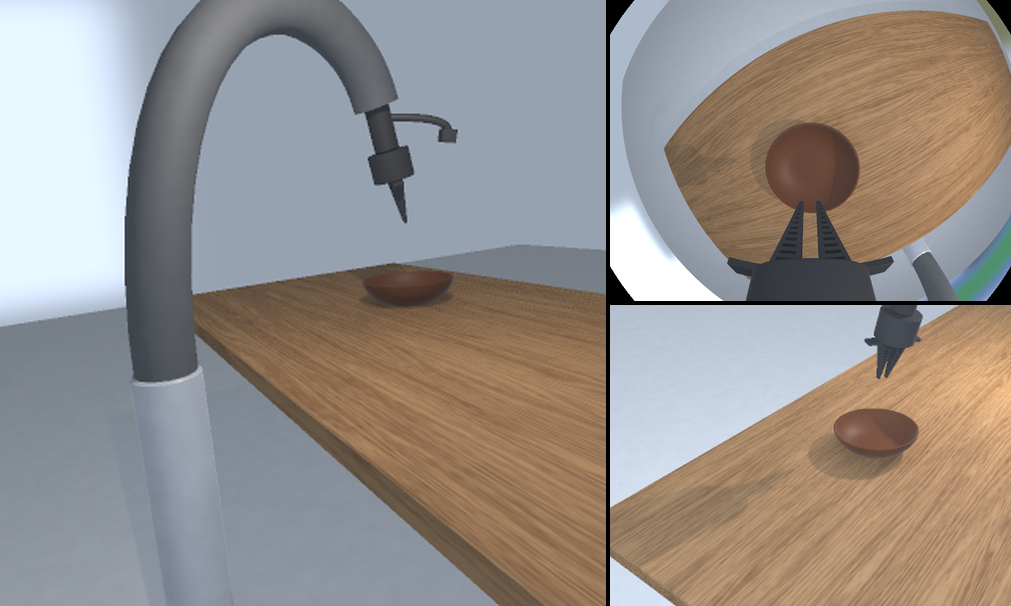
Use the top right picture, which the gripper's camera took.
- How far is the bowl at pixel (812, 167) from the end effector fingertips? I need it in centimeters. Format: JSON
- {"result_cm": 14.7}
